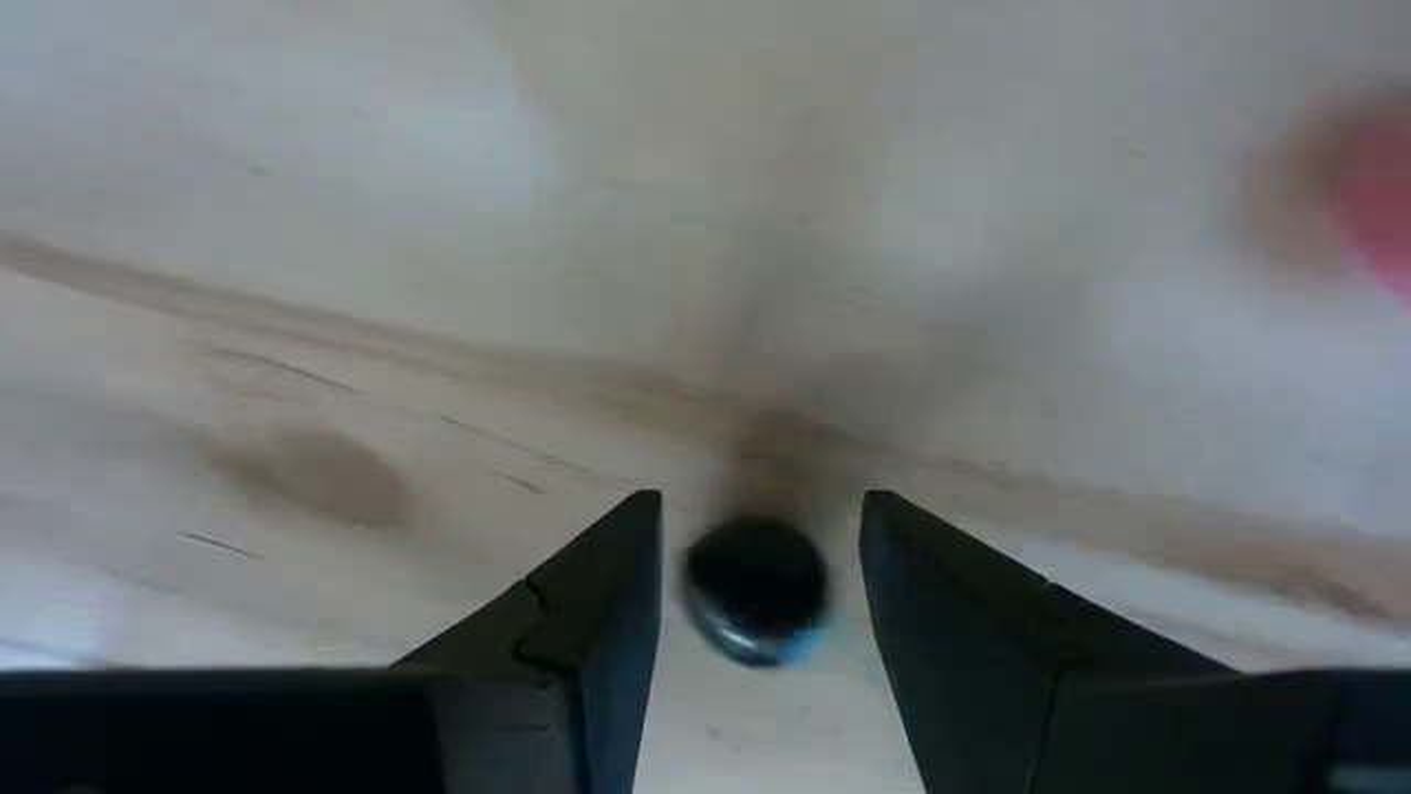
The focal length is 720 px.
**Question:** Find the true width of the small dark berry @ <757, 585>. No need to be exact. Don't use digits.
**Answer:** twenty-four millimetres

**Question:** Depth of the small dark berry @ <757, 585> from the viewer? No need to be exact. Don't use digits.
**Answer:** one hundred seventeen millimetres

